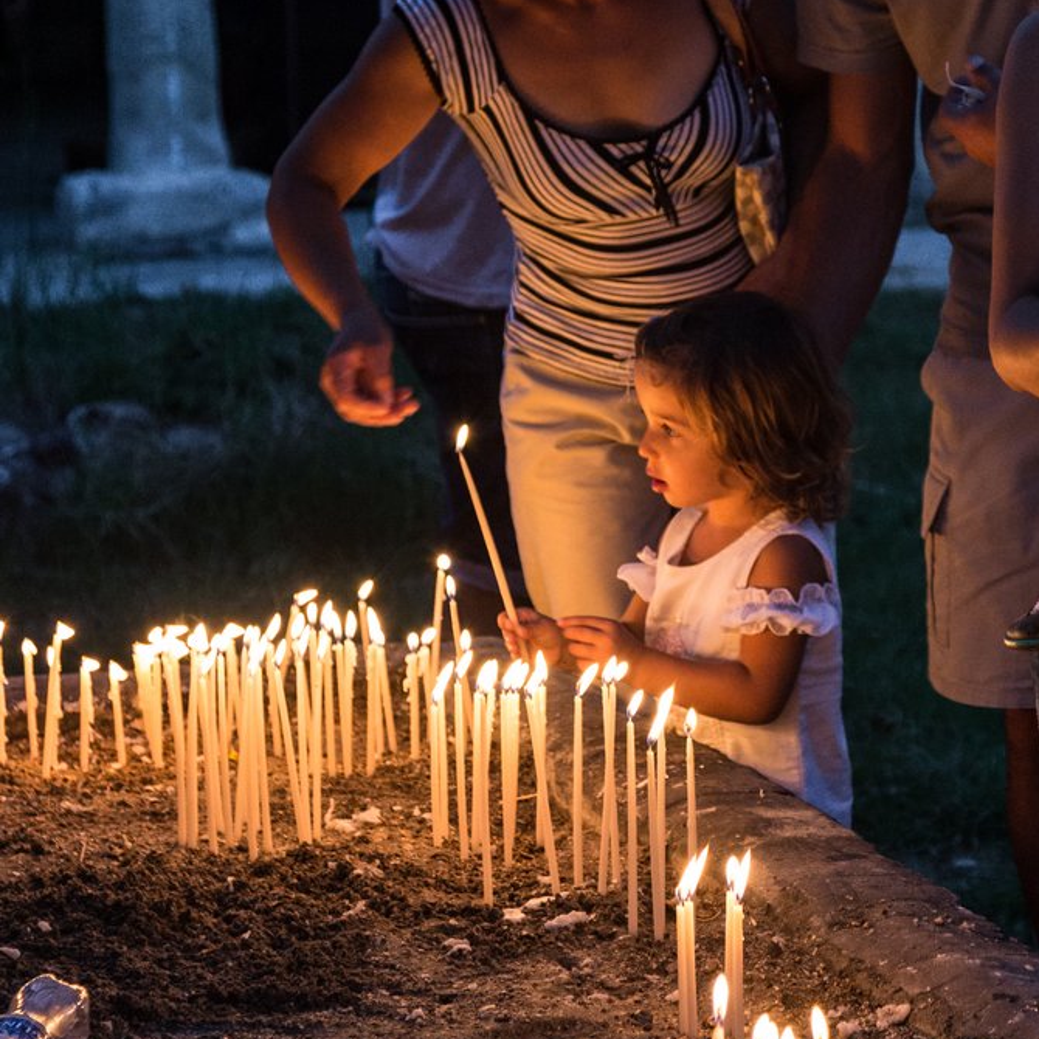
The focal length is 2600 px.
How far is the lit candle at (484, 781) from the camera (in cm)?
356.1
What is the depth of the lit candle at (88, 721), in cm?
413.3
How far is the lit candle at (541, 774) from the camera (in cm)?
353.5
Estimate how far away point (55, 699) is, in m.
4.01
